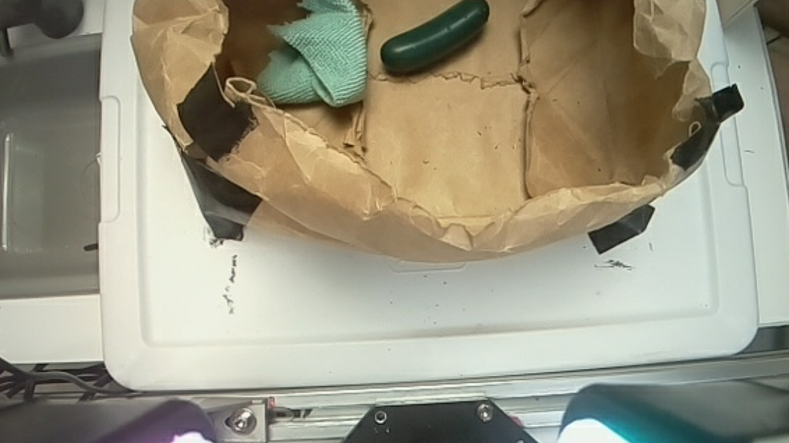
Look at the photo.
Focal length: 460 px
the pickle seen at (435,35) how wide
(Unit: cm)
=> 2.5
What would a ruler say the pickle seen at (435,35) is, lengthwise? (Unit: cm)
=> 7.1
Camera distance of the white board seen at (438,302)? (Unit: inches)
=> 11.1
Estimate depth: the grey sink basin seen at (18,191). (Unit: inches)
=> 11.8
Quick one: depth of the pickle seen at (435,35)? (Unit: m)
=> 0.270
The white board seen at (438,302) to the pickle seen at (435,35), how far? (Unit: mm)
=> 161
